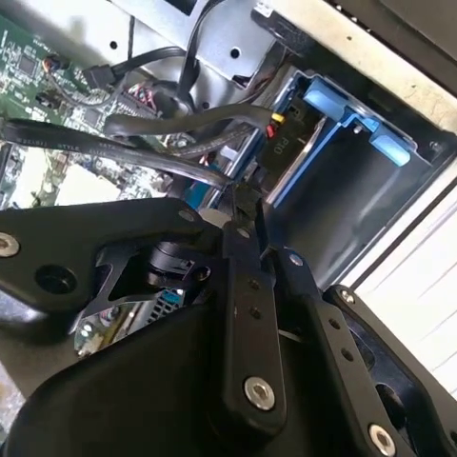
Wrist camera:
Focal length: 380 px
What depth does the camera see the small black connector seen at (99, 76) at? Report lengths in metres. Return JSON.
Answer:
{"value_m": 0.26}
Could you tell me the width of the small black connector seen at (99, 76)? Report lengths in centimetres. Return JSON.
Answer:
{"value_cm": 2}
